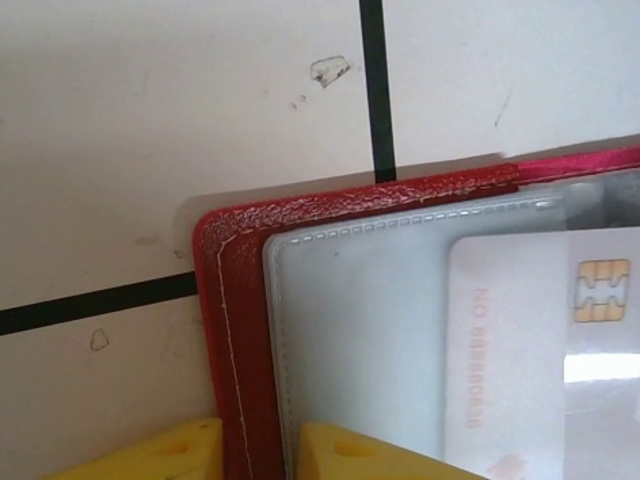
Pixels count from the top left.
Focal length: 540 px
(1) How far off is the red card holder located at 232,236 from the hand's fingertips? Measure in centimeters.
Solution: 3.8 cm, roughly.
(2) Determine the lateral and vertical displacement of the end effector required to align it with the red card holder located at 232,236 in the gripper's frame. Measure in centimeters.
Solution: Shift 0.5 cm to the left and 3.7 cm up.
